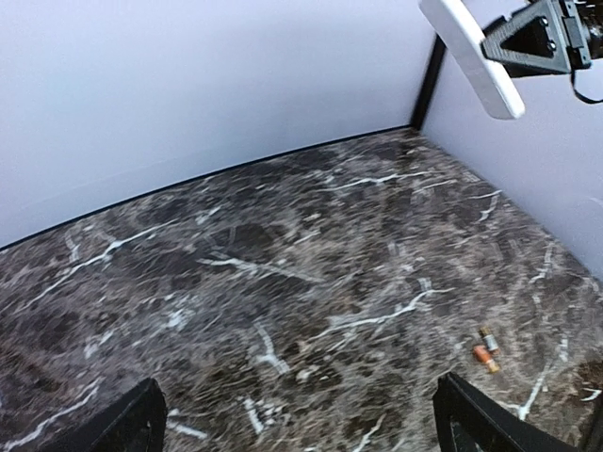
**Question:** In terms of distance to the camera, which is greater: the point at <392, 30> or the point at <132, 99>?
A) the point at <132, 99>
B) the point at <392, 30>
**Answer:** B) the point at <392, 30>

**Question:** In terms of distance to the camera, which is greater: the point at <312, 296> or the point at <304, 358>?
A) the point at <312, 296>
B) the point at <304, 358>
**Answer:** A) the point at <312, 296>

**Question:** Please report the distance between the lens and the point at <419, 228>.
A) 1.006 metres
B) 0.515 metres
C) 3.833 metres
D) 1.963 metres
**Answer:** B) 0.515 metres

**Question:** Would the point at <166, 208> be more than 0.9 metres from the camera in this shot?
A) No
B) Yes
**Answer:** A) No

